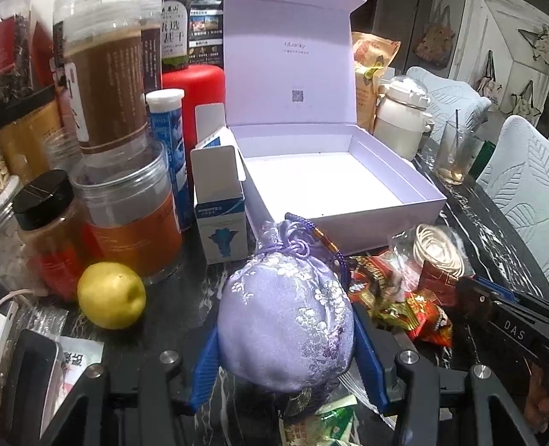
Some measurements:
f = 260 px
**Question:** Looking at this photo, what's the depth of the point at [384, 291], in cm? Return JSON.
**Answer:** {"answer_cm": 16.2}

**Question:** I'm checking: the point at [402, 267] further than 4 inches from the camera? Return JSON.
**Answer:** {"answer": true}

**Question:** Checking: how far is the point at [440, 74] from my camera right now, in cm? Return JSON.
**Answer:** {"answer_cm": 160.5}

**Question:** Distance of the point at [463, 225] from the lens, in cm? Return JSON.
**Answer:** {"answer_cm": 32.7}

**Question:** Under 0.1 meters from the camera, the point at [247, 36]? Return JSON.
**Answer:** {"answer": false}

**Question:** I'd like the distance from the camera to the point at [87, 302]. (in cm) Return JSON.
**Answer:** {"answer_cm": 15.0}

